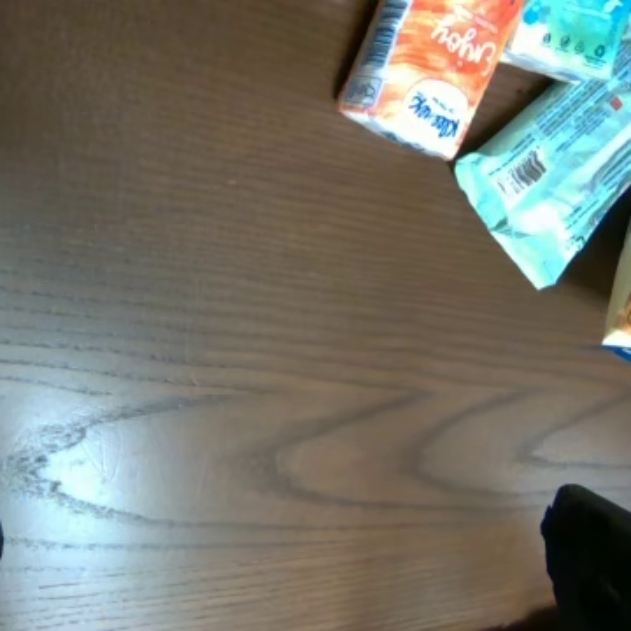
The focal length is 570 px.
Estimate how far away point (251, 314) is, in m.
0.262
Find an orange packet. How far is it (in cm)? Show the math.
Position in the image: (428, 58)
Endpoints: (368, 31), (487, 82)
Apparent span = √((487 - 368)² + (82 - 31)²) = 129 px
Physical span ≈ 5.4 cm
Distance from the camera = focal length × physical span / apparent span = 570 × 5.4 / 129 = 23.9 cm
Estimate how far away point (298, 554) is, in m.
0.325
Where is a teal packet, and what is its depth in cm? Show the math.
Position in the image: (596, 134)
Endpoints: (545, 94), (624, 188)
Apparent span = √((624 - 545)² + (188 - 94)²) = 123 px
Physical span ≈ 5.9 cm
Distance from the camera = focal length × physical span / apparent span = 570 × 5.9 / 123 = 27.3 cm
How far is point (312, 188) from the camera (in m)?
0.253
